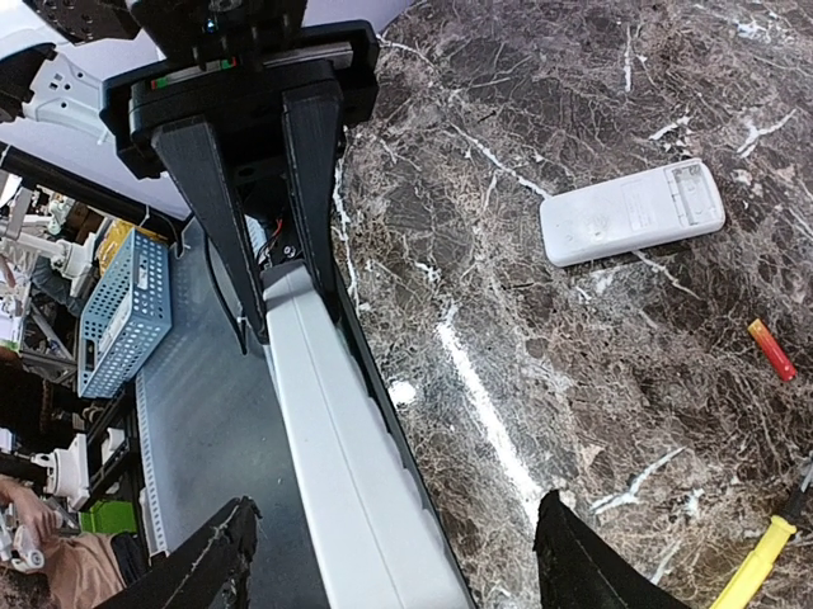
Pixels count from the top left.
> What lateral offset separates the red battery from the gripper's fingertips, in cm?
22.1cm to the right
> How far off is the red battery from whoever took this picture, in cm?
20.1cm
